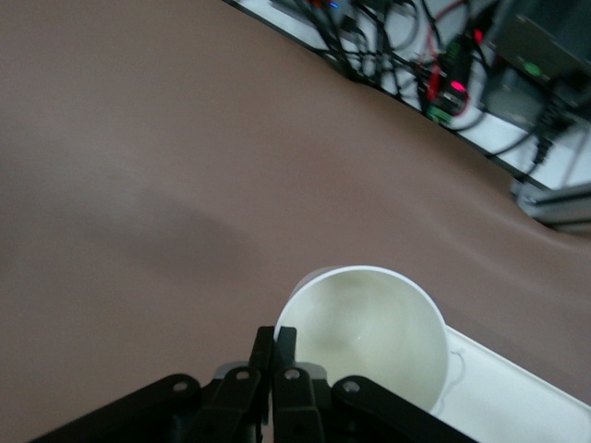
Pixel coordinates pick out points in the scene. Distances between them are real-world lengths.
The point at column 0, row 169 and the point at column 100, row 94 sit about 0.131 metres from each other.
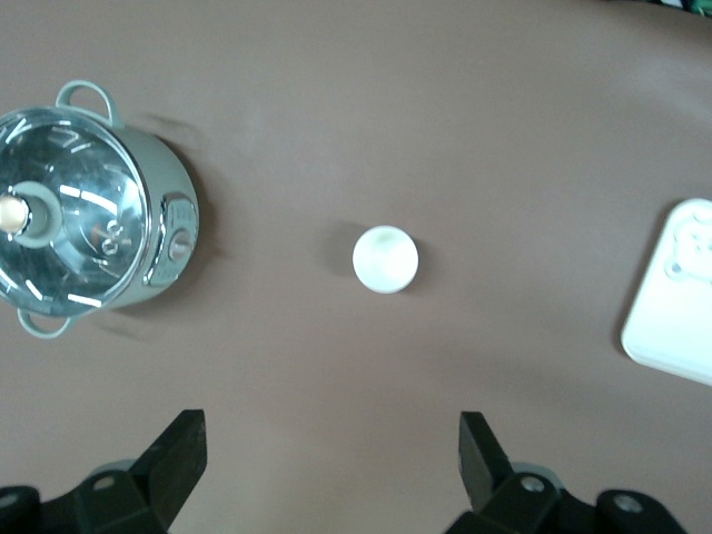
The point at column 166, row 373 and the point at column 327, row 62 sit about 0.504 metres from each other.
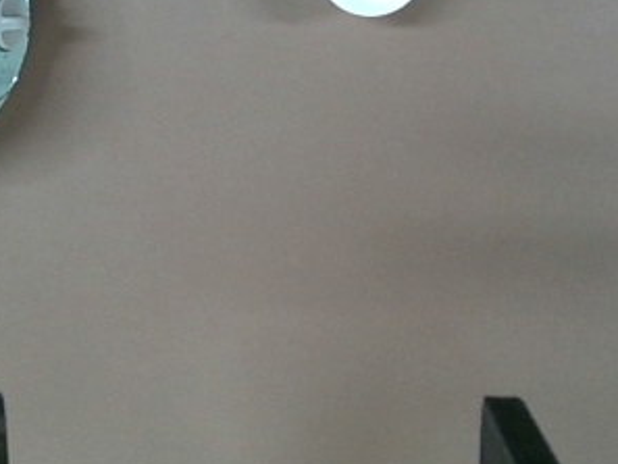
The point at column 269, row 306 and the point at column 240, row 377 sit about 0.069 metres from each other.
